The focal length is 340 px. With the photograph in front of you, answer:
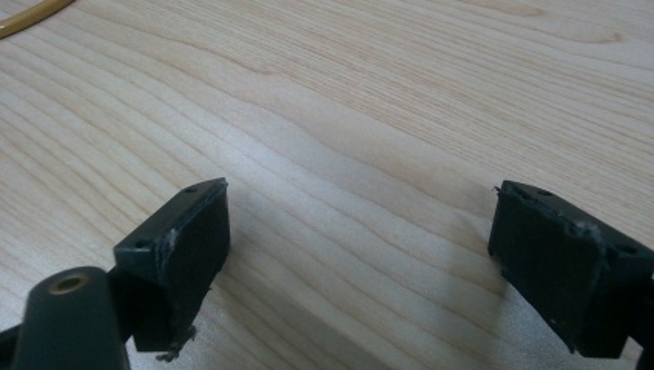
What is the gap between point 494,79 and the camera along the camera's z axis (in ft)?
0.505

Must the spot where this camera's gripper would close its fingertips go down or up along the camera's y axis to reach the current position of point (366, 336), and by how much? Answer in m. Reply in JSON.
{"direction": "down", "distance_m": 0.044}

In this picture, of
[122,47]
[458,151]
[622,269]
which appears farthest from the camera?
[122,47]

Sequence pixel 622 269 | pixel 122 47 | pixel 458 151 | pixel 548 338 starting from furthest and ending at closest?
pixel 122 47 → pixel 458 151 → pixel 548 338 → pixel 622 269

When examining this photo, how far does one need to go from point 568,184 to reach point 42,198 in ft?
0.702

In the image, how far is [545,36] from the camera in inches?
6.49

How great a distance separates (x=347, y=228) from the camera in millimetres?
126

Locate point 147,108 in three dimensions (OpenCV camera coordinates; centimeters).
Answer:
(-8.4, -3.6, 15.6)

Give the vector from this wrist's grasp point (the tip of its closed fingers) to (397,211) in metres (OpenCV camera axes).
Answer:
(0.018, 0.004, 0.016)

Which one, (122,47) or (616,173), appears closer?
(616,173)

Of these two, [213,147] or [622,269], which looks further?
[213,147]

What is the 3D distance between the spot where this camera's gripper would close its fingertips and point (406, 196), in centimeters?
2.9

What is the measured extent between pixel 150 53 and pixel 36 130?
0.209ft

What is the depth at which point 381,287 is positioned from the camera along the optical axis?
0.118 m

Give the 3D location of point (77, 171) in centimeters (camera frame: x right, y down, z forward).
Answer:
(-10.8, -0.6, 14.5)

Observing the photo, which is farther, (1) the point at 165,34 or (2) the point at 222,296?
(1) the point at 165,34

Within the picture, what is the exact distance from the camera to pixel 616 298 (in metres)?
0.064

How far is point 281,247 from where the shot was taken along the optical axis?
4.93 inches

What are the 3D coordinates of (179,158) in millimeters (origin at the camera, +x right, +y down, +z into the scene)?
(-63, -11, 144)

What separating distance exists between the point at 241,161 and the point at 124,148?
5.5 centimetres

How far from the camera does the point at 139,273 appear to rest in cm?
6.6

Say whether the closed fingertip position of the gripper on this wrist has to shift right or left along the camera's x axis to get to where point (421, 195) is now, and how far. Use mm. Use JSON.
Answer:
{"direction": "right", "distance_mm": 28}

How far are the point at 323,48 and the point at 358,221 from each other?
0.300ft

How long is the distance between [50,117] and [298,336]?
0.504 ft

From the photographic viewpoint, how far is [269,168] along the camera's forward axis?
0.455 ft

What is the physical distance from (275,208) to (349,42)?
94 mm

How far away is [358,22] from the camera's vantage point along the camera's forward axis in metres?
0.174
